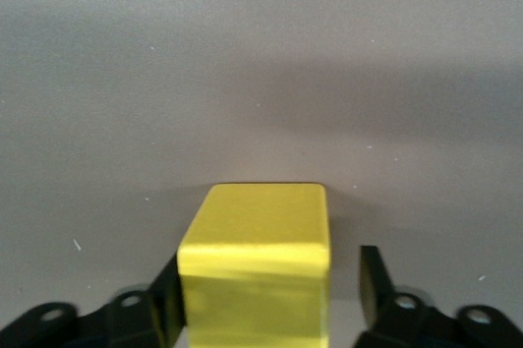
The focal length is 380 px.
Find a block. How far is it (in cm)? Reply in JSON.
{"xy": [254, 251], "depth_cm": 12.5}
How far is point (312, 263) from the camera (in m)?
0.12
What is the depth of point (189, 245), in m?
0.13
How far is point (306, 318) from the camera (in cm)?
12.9
